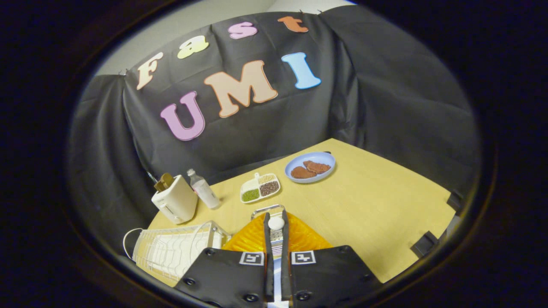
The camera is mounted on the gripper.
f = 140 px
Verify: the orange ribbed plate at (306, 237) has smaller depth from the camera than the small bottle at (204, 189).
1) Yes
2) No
1
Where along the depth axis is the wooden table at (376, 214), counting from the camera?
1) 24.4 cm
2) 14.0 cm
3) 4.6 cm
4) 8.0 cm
1
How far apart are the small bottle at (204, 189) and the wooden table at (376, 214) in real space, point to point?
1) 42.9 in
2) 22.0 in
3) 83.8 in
2
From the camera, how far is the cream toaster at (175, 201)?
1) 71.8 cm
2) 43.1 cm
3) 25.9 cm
2
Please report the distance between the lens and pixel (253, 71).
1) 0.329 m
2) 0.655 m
2
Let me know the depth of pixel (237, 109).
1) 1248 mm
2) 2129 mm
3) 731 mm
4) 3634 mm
3
